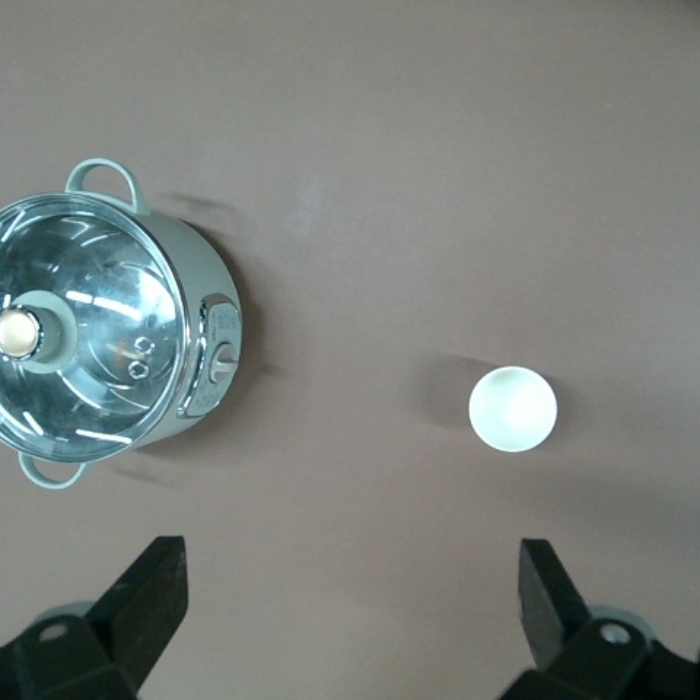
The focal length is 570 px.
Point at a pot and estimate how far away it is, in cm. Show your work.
Pixel: (89, 314)
Edge pixels: (17, 202), (156, 440)
Apparent size = √((156 - 17)² + (440 - 202)²) = 276 px
Physical size ≈ 24.3 cm
Distance = focal length × physical size / apparent size = 570 × 24.3 / 276 = 50.2 cm
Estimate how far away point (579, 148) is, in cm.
55.7
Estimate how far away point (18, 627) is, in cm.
68.9
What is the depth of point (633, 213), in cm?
55.5
